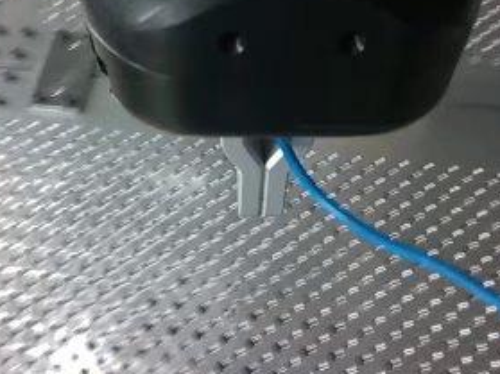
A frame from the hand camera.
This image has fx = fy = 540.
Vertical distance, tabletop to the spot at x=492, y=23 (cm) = 0.0
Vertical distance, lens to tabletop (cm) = 41.4
